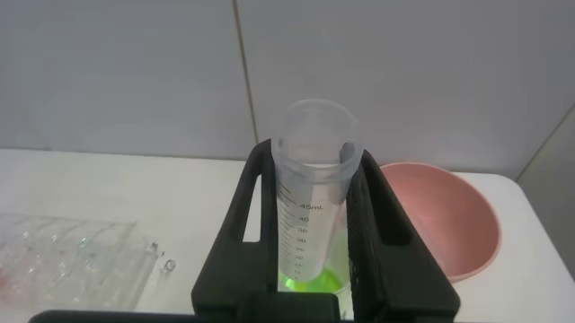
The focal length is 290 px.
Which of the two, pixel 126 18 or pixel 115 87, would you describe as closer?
pixel 126 18

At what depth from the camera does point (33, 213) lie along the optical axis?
0.441 meters

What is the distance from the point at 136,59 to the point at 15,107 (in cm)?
26.2

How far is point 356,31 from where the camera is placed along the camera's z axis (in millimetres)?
318

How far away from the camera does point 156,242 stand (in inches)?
15.22

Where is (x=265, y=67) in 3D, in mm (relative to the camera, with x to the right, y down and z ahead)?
(-25, -120, 362)

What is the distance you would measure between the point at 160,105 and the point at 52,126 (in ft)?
0.725

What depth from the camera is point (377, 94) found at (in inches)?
14.60

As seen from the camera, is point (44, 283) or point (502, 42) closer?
point (502, 42)

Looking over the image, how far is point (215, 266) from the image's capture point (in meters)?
0.074

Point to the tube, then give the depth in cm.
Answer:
[314,197], 10.9 cm

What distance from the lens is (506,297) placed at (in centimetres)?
31.4

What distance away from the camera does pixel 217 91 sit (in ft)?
1.306

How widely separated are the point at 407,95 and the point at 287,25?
172 millimetres

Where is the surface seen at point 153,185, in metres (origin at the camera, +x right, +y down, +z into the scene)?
(-0.210, 0.033, 0.462)

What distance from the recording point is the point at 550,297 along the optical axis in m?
0.311

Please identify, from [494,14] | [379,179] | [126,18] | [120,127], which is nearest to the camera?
[379,179]

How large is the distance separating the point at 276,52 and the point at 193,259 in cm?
27.5
